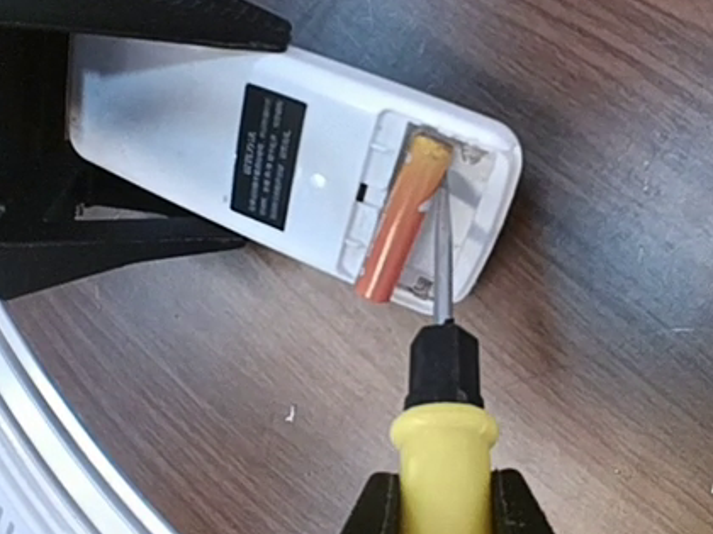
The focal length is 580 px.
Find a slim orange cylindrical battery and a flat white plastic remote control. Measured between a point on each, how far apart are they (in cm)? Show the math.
Slim orange cylindrical battery: pixel (401, 226), depth ≈ 13.6 cm
Flat white plastic remote control: pixel (157, 117), depth ≈ 14.2 cm
Difference in the image plane ≈ 7.2 cm
Depth difference = 14.2 − 13.6 = 0.6 cm
Total distance = √(difference in the image plane² + depth difference²) = √(7.2² + 0.6²) = 7.2 cm
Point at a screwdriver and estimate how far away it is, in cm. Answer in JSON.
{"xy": [432, 448], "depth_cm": 8.4}
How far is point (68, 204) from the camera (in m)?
0.151
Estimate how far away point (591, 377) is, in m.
0.155
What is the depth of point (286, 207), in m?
0.144
